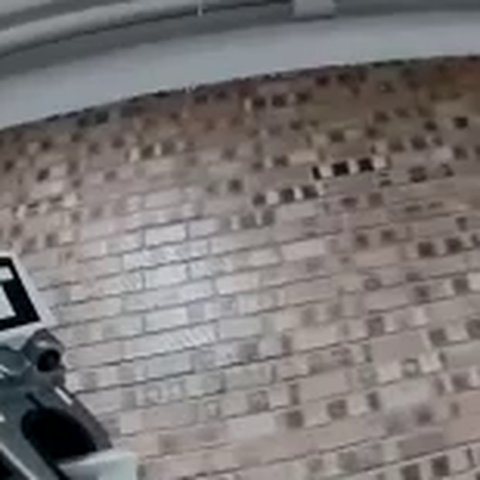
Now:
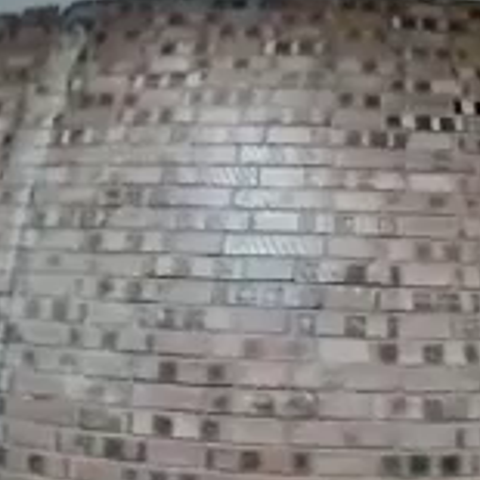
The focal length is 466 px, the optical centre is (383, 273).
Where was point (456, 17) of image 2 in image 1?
[303, 87]
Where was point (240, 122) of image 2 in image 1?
[118, 231]
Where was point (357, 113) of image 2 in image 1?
[224, 199]
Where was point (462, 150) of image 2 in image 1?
[328, 212]
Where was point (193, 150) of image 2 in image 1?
[80, 267]
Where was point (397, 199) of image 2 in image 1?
[275, 273]
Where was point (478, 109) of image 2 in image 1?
[336, 171]
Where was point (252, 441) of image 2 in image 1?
out of view
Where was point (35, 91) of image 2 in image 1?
out of view
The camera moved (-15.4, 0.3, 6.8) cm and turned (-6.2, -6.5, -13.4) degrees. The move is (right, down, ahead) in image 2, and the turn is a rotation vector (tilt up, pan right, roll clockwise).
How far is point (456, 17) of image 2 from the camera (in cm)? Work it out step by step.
Same point in image 1: (303, 87)
Lens distortion: too large to triangulate
Estimated depth ≈ 131.7 cm
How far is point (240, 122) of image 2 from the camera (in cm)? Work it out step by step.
Same point in image 1: (118, 231)
Lens distortion: too large to triangulate
Estimated depth ≈ 116.4 cm
